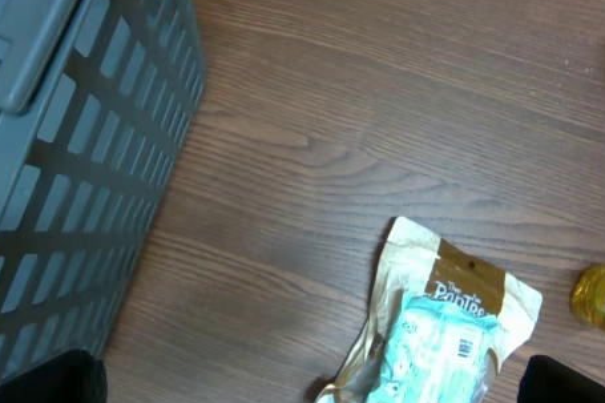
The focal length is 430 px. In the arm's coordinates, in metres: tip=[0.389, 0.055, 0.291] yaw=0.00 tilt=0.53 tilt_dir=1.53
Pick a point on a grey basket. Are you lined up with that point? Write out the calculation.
Grey basket: pixel (11, 169)
Spot straight below the gripper: (293, 285)
Error right in the picture ≈ -0.095 m
Error up in the picture ≈ 0.053 m
Picture right, in the arm's axes = (cos(yaw), sin(yaw)) = (cos(0.00), sin(0.00)) = (1.000, 0.000)
Picture up, in the arm's axes = (-sin(yaw), cos(yaw)) = (0.000, 1.000)
Move = error right · picture right + error up · picture up = -0.095 · (1.000, 0.000) + 0.053 · (0.000, 1.000) = (-0.095, 0.053) m
New position = tip + move = (0.389, 0.055) + (-0.095, 0.053) = (0.294, 0.108) m
Distance to move = √((-0.095)² + 0.053²) = 0.109 m
Lined up (within 0.02 m)? 0.109 ≥ 0.02, so no
